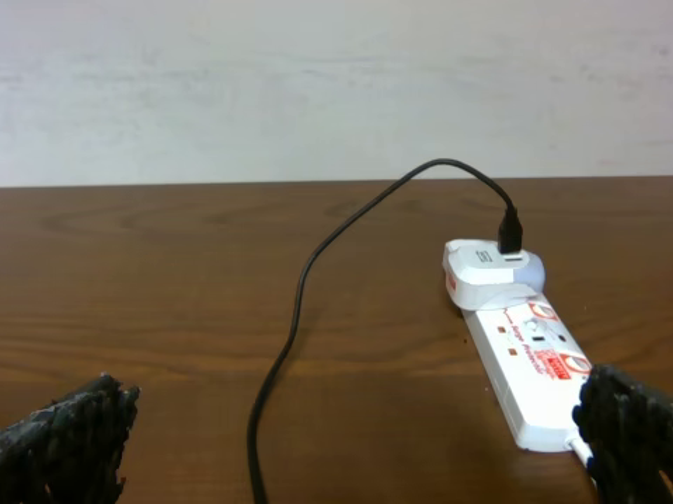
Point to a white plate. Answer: Not in the image
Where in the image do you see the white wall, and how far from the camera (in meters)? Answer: (318, 84), 0.56m
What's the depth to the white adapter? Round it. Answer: 0.34m
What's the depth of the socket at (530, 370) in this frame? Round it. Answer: 0.29m
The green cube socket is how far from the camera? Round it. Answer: Green cube socket not visible
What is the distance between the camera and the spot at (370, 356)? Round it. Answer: 0.34m
